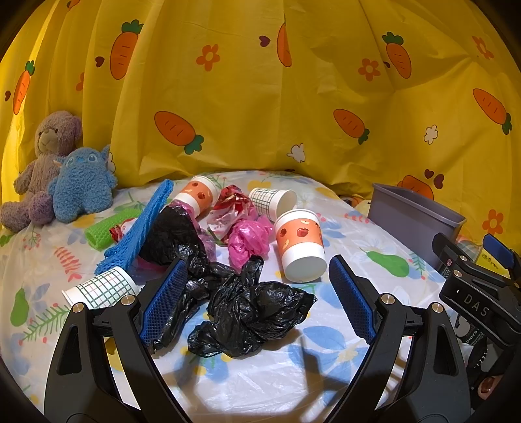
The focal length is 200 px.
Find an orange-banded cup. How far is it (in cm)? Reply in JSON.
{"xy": [297, 228], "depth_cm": 24.9}
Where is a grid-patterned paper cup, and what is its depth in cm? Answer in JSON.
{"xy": [105, 288], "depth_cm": 13.6}
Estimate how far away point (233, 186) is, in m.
0.316
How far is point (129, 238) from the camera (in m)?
0.221
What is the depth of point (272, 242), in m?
0.316
